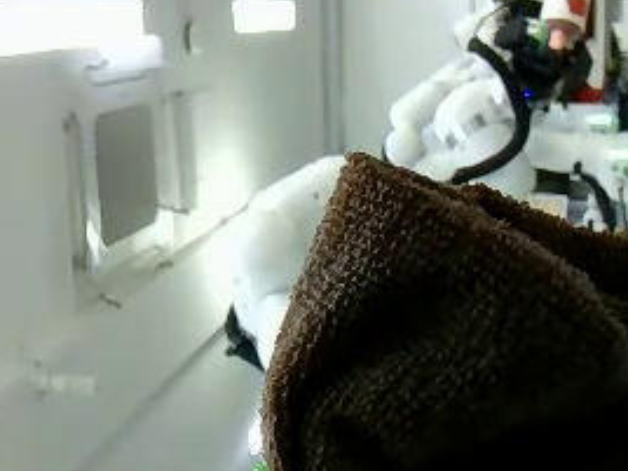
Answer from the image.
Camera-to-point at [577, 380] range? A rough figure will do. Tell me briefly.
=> It's 118 millimetres away.
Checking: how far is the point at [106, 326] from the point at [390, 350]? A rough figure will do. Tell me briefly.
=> About 3222 millimetres apart.
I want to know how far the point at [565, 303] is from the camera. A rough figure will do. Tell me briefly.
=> Around 117 millimetres.
